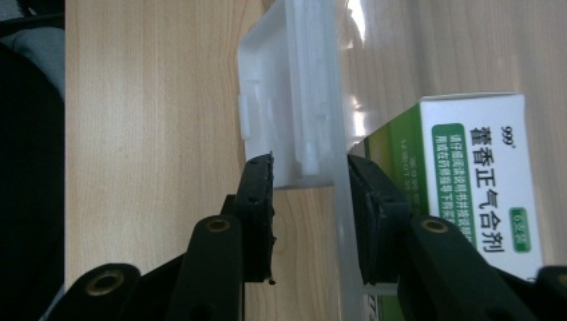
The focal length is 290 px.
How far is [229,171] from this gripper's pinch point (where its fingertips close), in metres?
0.077

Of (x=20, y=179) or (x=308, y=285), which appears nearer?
(x=308, y=285)

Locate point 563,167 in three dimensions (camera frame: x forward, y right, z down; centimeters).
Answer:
(16.9, 16.4, 0.4)

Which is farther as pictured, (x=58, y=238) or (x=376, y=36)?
(x=58, y=238)

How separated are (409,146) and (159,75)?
160 mm

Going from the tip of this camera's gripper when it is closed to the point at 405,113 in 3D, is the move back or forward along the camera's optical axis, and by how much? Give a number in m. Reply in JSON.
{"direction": "back", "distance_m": 0.023}

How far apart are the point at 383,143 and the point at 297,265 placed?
0.103m

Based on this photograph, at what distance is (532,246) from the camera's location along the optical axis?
0.075 meters

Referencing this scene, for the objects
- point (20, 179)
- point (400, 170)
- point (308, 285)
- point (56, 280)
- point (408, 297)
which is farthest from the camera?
point (56, 280)

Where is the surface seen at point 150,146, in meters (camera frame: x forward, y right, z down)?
(0.180, -0.082, -0.009)

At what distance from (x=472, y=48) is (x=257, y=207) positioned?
18.2cm

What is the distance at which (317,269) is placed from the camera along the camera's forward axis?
16.9 cm

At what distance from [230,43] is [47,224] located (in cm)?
21.7

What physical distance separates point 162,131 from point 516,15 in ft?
0.760

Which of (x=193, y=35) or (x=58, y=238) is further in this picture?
(x=58, y=238)

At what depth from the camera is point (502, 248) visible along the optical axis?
0.245 ft

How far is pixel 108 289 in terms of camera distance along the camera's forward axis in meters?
0.054

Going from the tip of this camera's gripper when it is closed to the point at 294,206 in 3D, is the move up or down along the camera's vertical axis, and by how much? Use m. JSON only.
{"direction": "down", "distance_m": 0.021}

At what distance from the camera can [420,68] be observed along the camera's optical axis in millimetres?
178

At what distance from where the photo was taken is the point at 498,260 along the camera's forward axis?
0.075 m

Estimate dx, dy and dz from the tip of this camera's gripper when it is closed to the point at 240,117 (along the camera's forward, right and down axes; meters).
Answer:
(0.067, -0.035, -0.033)

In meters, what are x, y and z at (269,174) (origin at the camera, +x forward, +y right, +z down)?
(0.093, -0.004, 0.005)

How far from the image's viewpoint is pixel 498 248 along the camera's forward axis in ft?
0.245

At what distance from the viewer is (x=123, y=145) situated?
18.1 cm

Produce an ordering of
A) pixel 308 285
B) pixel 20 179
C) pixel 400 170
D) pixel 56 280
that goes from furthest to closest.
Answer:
pixel 56 280, pixel 20 179, pixel 308 285, pixel 400 170

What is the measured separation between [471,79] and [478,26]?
3.5 centimetres

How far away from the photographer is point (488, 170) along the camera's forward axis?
0.076 m
